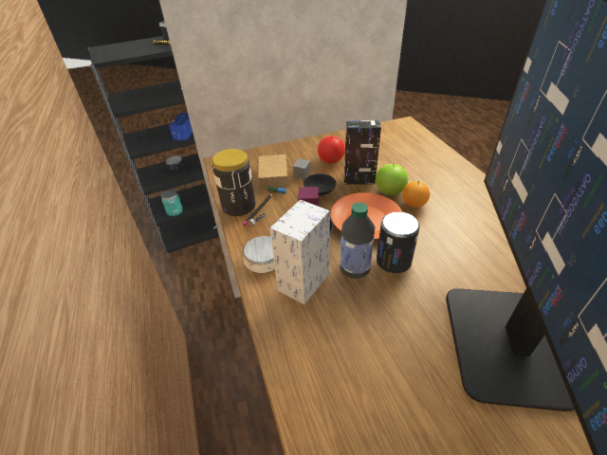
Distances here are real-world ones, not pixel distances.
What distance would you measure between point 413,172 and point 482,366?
0.58m

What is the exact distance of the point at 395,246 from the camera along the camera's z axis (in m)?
0.73

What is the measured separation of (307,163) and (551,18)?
0.62 m

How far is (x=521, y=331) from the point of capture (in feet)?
2.00

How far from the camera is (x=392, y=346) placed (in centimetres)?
66.1

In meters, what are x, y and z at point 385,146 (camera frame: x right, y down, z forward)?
(0.253, -0.250, 1.169)

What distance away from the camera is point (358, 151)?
957mm

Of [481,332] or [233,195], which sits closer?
[481,332]

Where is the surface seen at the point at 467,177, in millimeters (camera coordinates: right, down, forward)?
(445, -135, 1030)

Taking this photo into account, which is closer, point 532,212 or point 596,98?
point 596,98

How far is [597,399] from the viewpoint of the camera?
40.5cm

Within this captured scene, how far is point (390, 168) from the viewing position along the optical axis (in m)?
0.94

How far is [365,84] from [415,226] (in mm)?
785

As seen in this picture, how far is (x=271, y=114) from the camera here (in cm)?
128.7

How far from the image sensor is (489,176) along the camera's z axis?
75.4 centimetres

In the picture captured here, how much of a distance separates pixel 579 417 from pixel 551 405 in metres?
0.15

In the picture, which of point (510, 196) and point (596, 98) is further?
point (510, 196)

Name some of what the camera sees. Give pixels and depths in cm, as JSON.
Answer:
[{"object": "bottle", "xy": [357, 243], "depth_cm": 71.2}, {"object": "can", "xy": [259, 255], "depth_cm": 79.0}, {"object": "box", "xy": [361, 152], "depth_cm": 95.8}, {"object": "monitor", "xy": [548, 232], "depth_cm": 52.2}]
